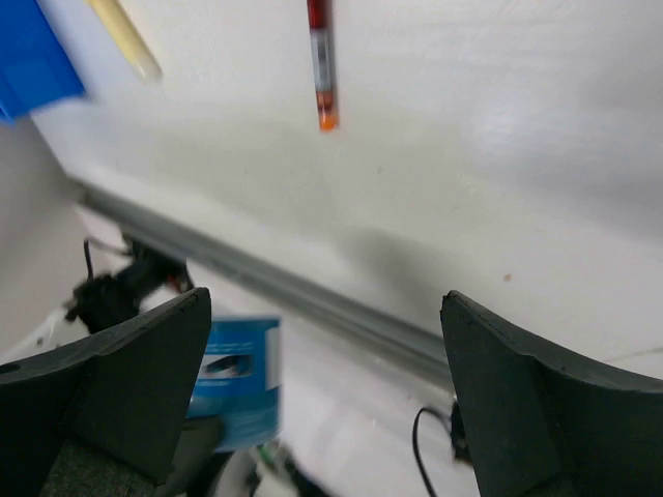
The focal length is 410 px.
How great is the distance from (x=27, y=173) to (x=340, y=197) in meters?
0.71

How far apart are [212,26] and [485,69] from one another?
0.20 m

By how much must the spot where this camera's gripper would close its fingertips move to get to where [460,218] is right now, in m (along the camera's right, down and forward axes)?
(0.077, -0.035, 0.093)

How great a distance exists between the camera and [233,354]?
233mm

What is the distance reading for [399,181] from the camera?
10.05 inches

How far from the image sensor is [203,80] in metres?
0.32

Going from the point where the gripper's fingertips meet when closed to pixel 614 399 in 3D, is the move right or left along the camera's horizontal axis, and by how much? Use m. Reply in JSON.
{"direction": "right", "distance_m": 0.043}

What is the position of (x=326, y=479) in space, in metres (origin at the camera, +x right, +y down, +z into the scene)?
(-0.029, 0.480, 0.827)

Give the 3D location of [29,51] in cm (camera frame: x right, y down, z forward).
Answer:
(-32.3, -20.2, 41.8)

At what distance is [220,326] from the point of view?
0.23 m

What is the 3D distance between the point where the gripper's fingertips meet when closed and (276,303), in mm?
334

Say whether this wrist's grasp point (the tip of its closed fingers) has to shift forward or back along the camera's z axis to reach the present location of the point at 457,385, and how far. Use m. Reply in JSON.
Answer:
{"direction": "back", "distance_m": 0.021}

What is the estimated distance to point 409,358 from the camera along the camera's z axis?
369 mm

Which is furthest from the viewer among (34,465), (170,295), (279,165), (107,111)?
(170,295)

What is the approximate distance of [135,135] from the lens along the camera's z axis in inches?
18.01

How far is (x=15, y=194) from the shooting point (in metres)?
0.72

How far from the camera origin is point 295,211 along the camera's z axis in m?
0.34

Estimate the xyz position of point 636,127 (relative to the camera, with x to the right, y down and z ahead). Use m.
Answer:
(0.119, -0.047, 0.161)

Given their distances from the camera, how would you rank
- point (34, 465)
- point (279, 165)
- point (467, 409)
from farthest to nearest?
point (279, 165) → point (467, 409) → point (34, 465)

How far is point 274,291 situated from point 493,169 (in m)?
0.32

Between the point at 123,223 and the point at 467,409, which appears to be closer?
the point at 467,409

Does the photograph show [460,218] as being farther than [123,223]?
No

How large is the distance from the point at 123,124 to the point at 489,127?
0.42m

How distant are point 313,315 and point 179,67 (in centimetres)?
26.8

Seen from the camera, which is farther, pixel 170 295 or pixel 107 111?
pixel 170 295

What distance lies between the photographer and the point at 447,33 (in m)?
0.19

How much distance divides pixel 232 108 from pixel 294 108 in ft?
0.23
